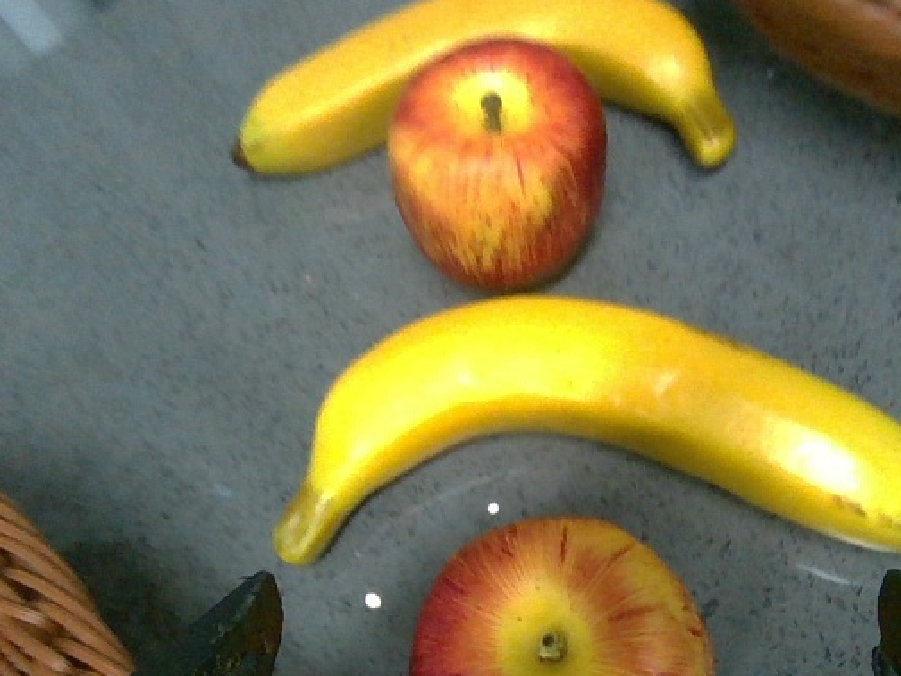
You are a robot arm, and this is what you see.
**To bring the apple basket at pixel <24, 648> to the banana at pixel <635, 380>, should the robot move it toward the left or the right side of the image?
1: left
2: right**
2

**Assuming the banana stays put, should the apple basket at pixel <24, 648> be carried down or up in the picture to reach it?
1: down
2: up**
2

